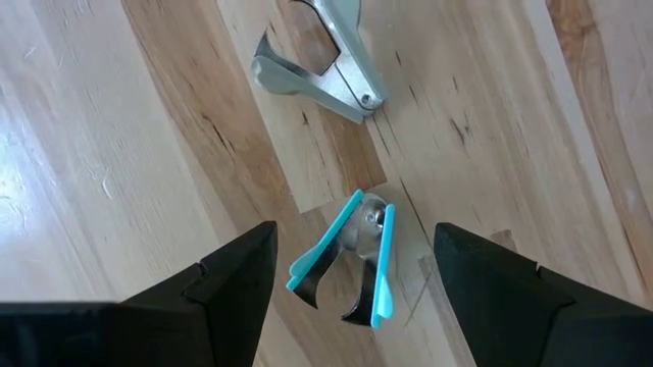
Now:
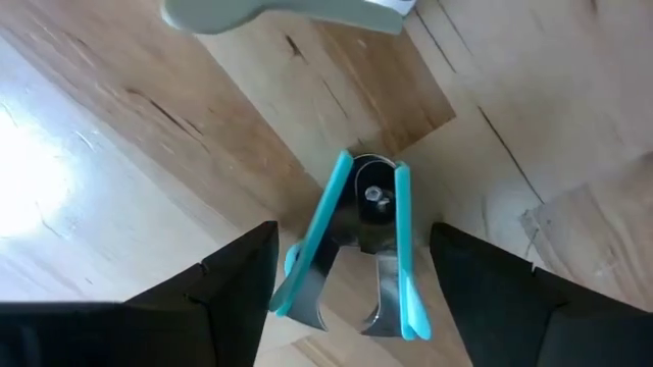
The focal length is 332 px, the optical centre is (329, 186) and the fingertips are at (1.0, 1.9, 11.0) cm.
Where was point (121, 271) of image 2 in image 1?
[135, 238]
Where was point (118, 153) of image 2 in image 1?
[178, 151]
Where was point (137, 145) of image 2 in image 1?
[192, 149]
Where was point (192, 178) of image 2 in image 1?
[217, 179]
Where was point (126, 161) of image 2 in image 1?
[180, 157]
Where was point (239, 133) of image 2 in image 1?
[257, 157]
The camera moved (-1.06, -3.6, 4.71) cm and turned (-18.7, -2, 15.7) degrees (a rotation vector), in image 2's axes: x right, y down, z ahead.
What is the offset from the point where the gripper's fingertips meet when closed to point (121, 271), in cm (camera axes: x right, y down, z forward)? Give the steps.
Match in image 1: (135, 238)
Lens distortion: small
Corrected for the turn = (135, 238) rotated by (18.7, 2, -15.7) degrees = (160, 178)
Parallax in y = 178 − 271 = -93 px
Pixels from centre = 178 − 186 = -8 px
Depth = (focal length × move down − pixels from centre × move ahead) ÷ parallax = (332 × (-3.6) − (-8) × 4.71) ÷ (-93) = (-1195.2 − (-37.68)) ÷ (-93) = -1157.52 ÷ (-93) = 12.4 cm
Right of the camera = (x − centre x) × depth ÷ focal length = (121 − 329) × 12.4 ÷ 332 = -7.8 cm
Down from the camera = (y − centre y) × depth ÷ focal length = (271 − 186) × 12.4 ÷ 332 = 3.2 cm
Offset = (right, down, depth) − fingertips = (-7.8, 3.2, 12.4) − (1.0, 1.9, 11.0) = (-8.8, 1.3, 1.4) cm
Between the fingers? no
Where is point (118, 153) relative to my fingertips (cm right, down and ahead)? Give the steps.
Match in image 1: (178, 151)
Lens distortion: small
Corrected for the turn = (178, 151) rotated by (18.7, 2, -15.7) degrees = (162, 81)
Parallax in y = 81 − 153 = -72 px
Pixels from centre = 81 − 186 = -105 px
Depth = (focal length × move down − pixels from centre × move ahead) ÷ parallax = (332 × (-3.6) − (-105) × 4.71) ÷ (-72) = (-1195.2 − (-494.55)) ÷ (-72) = -700.65 ÷ (-72) = 9.7 cm
Right of the camera = (x − centre x) × depth ÷ focal length = (118 − 329) × 9.7 ÷ 332 = -6.2 cm
Down from the camera = (y − centre y) × depth ÷ focal length = (153 − 186) × 9.7 ÷ 332 = -1.0 cm
Offset = (right, down, depth) − fingertips = (-6.2, -1.0, 9.7) − (1.0, 1.9, 11.0) = (-7.2, -2.9, -1.3) cm
Between the fingers? no
